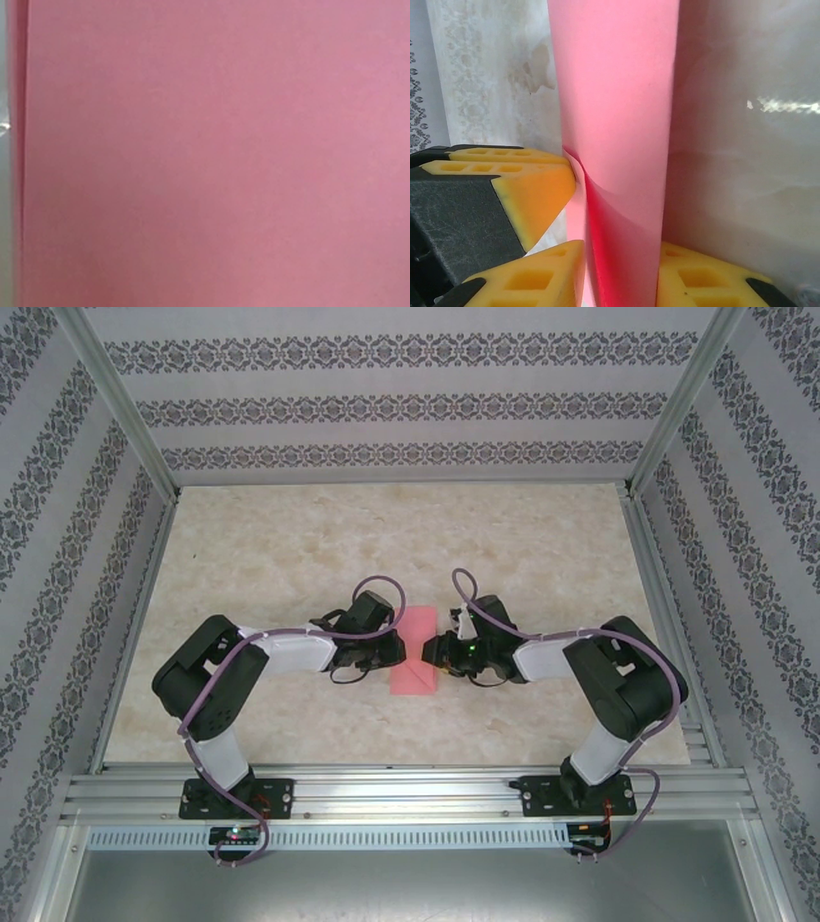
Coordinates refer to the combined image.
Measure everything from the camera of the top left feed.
Judging from the image, how far is the surface at <31, 0> from the paper located at <283, 121>? A rough figure will do. Don't use digits.
Four centimetres.

how far apart the surface at <196, 140> and the surface at <398, 282>
A rough figure will do. Don't use digits.
Five centimetres.

Find the distance between the paper located at <283, 121> and the camera. A rough figure will do. Don't use digits.
Ten centimetres.

I need the actual distance from the surface at <206, 137> to the surface at <103, 218>, not the on-screen one. A rough figure will do. Don't use digits.
Two centimetres.

how far between the surface at <75, 28> and the surface at <189, 88>
A rough figure will do. Don't use digits.
Two centimetres.

I'd like the distance from the camera to the surface at <75, 28>. A rough figure will do. Don't use digits.
Eight centimetres.

When you look at this photo, can you tell me which of the two, the surface at <206, 137> or the surface at <398, 282>, is positioned farther away from the camera that took it?
The surface at <398, 282>.

